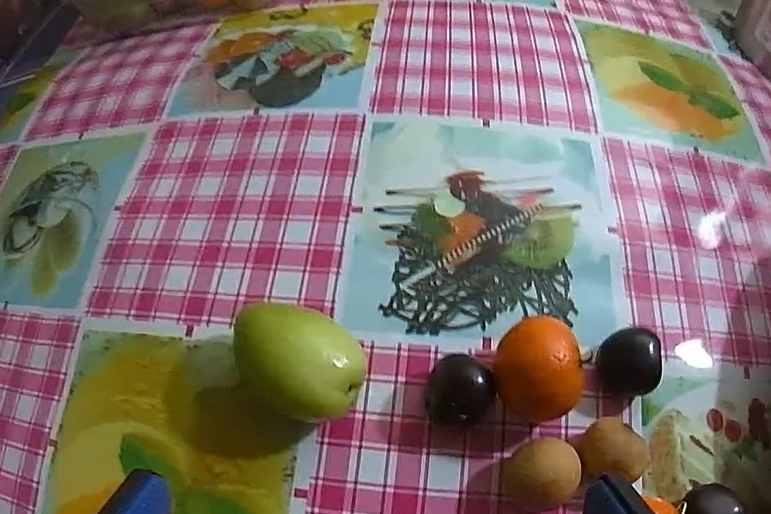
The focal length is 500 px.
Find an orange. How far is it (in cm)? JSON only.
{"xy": [537, 357], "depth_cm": 15.6}
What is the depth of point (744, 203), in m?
0.212
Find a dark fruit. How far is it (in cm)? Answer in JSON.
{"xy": [460, 383], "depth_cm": 16.6}
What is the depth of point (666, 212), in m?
0.211
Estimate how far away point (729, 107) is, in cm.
23.9
